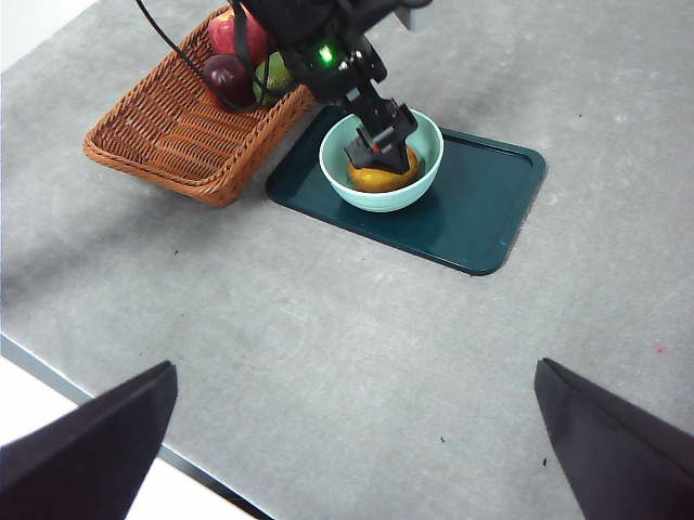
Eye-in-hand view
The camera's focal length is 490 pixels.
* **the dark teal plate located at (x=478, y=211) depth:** 485mm.
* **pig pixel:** Pig not found.
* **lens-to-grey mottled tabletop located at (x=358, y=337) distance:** 431mm.
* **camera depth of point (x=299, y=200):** 522mm.
